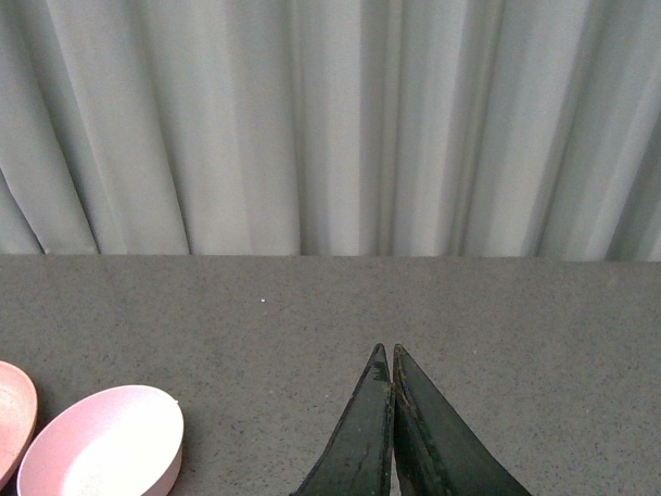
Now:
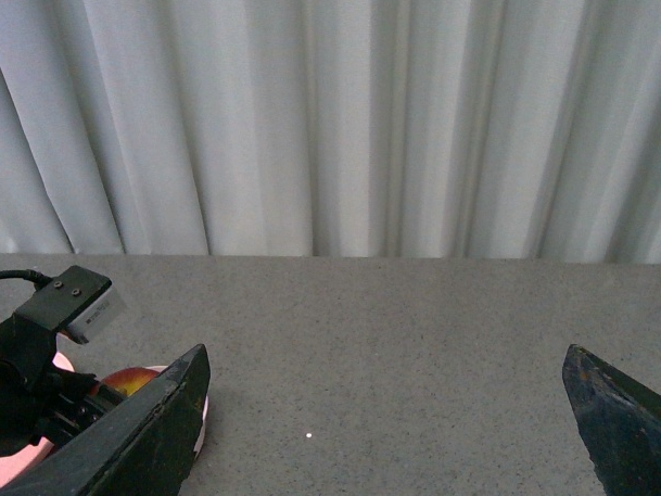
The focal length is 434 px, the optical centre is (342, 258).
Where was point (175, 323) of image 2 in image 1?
[151, 332]
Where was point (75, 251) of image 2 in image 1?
[44, 251]
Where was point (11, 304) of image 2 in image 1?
out of view
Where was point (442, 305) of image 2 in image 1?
[438, 309]
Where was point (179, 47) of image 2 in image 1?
[151, 29]
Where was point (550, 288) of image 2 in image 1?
[551, 289]
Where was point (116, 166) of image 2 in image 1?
[86, 160]
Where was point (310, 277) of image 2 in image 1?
[298, 278]
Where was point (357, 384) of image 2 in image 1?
[348, 400]
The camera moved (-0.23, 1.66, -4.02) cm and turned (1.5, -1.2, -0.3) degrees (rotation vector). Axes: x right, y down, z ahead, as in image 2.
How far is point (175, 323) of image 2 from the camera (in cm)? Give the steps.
In image 1: (151, 332)
Lens distortion: small
Corrected for the turn = (151, 332) rotated by (-1.5, 1.2, 0.3) degrees = (160, 342)
Parallax in y = 342 - 323 = 19 px
Pixels from centre = 342 - 258 = 84 px
Depth = (focal length * move down - pixels from centre * move ahead) / parallax = (434 * 1.66 - 84 * (-4.02)) / 19 = (720.44 - (-337.68)) / 19 = 1058.12 / 19 = 55.7 cm
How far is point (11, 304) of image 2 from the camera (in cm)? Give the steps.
In image 1: out of view, so can't triangulate
Estimated depth ~ 60.8 cm
